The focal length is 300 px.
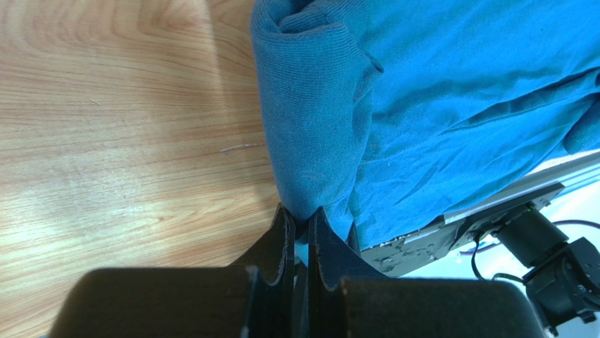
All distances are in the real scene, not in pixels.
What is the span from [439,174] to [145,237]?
0.623 feet

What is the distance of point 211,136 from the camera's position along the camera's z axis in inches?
4.90

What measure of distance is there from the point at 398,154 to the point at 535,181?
12.68 inches

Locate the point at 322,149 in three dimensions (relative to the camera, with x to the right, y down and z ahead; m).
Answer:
(0.007, -0.009, 0.123)

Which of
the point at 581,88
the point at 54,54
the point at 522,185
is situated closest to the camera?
the point at 54,54

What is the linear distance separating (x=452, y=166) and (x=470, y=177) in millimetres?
35

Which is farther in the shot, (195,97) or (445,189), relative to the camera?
(445,189)

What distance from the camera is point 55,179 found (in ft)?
0.355

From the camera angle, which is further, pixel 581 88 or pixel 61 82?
pixel 581 88

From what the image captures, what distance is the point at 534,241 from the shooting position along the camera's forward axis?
376 millimetres

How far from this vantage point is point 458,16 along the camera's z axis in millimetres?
129

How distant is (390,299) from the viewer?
0.101ft

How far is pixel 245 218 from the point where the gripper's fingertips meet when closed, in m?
0.043

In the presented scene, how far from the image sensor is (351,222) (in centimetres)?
19.2

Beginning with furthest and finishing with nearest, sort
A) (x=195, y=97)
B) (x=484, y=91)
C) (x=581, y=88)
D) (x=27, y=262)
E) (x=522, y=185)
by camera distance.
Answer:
(x=522, y=185) → (x=581, y=88) → (x=484, y=91) → (x=27, y=262) → (x=195, y=97)

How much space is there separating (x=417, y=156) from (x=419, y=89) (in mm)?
52

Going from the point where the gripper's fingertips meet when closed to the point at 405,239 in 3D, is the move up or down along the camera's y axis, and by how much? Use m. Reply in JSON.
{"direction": "down", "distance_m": 0.052}

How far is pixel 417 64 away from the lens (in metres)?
0.140

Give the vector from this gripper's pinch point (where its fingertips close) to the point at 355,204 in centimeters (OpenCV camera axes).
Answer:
(3.2, 0.2, 4.1)

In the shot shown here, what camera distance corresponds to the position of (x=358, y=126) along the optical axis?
0.136m

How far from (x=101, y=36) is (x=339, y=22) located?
7.0 centimetres

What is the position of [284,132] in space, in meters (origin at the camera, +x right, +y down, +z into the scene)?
(-0.008, -0.015, 0.116)

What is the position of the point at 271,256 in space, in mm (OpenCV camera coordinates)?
(-9, 23, 81)

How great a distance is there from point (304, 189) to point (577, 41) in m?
0.187

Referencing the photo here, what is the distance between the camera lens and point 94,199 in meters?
0.121

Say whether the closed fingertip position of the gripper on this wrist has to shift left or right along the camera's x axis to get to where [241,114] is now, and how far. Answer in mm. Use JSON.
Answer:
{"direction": "left", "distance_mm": 24}

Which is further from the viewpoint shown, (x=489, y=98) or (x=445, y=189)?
(x=445, y=189)
